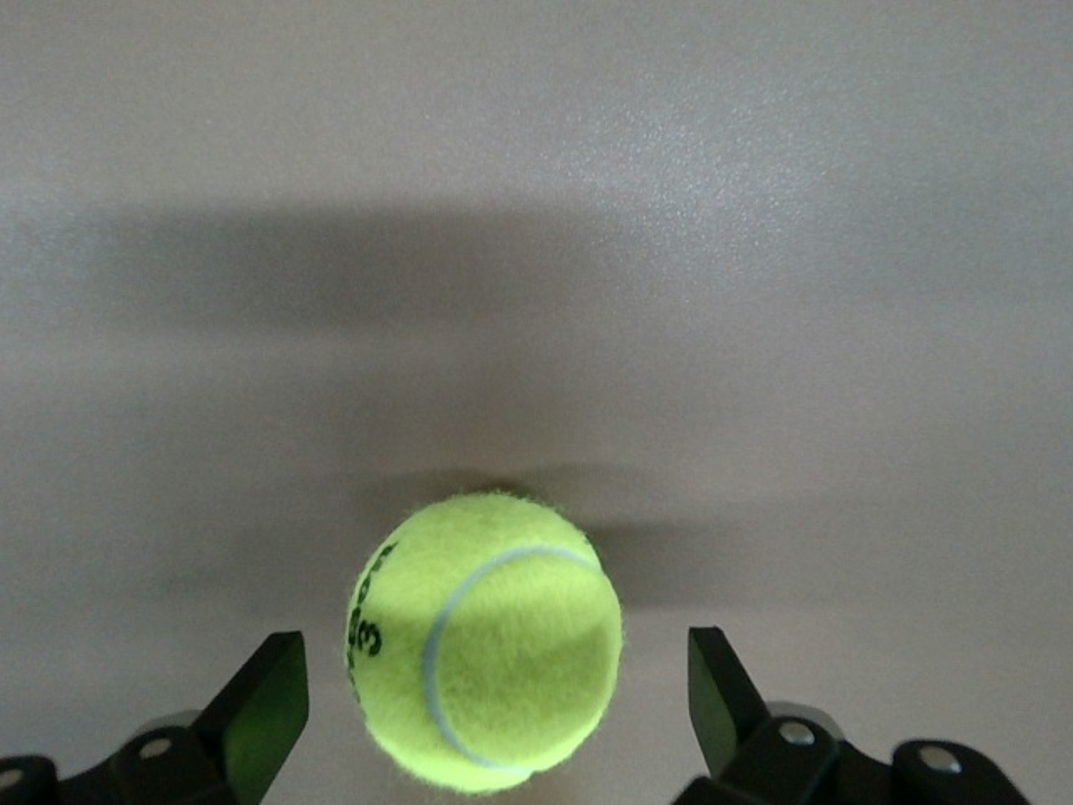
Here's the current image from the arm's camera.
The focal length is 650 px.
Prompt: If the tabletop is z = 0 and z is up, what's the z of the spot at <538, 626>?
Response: around 49 mm

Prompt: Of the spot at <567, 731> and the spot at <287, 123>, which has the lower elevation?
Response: the spot at <287, 123>

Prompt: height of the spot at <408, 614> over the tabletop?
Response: around 49 mm

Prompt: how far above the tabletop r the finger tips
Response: around 30 mm

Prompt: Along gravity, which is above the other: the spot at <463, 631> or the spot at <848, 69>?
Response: the spot at <463, 631>

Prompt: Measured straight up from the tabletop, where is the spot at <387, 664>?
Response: around 53 mm

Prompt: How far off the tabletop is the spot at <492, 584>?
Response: around 46 mm

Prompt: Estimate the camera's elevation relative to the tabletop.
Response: around 172 mm

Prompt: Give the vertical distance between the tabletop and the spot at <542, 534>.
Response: around 33 mm

